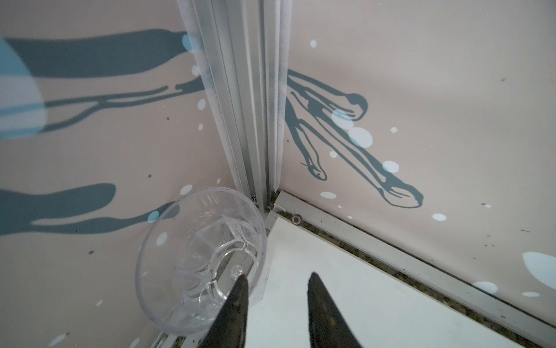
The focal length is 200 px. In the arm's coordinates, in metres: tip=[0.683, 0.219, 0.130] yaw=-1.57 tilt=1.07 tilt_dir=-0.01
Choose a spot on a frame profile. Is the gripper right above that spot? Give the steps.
Frame profile: pixel (246, 120)
Spot straight below the gripper: (271, 298)
Offset right in the image ≈ -0.021 m
Offset up in the image ≈ 0.101 m
Image right, in the arm's axes = (cos(yaw), sin(yaw)) = (cos(-1.57), sin(-1.57)) = (0.001, -1.000)
Image up, in the arm's axes = (-sin(yaw), cos(yaw)) = (1.000, 0.001)
Move = offset right × image right + offset up × image up = -0.021 × (0.001, -1.000) + 0.101 × (1.000, 0.001) = (0.101, 0.021) m
Goal = tip + move = (0.683, 0.219) + (0.101, 0.021) = (0.784, 0.240) m
Length of the move = √(0.101² + 0.021²) = 0.103 m
Lined up (within 0.02 m)? 0.103 ≥ 0.02, so no
